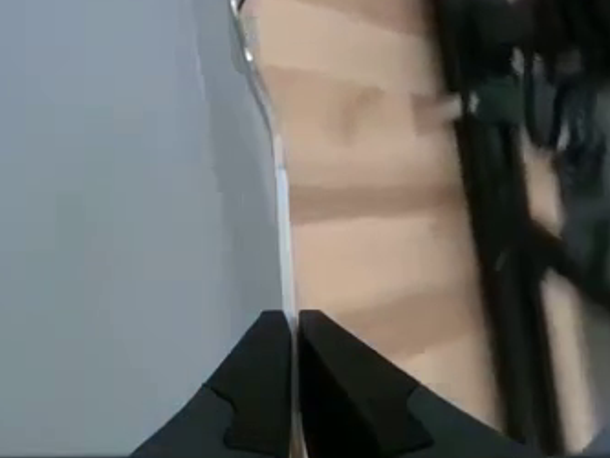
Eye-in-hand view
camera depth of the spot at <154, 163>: 25.6 cm.
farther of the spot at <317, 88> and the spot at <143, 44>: The spot at <317, 88>.
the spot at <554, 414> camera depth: 49.0 cm.
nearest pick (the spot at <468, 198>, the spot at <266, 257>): The spot at <266, 257>.
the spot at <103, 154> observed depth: 23.8 cm.
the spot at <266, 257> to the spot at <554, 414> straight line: 32.0 cm.
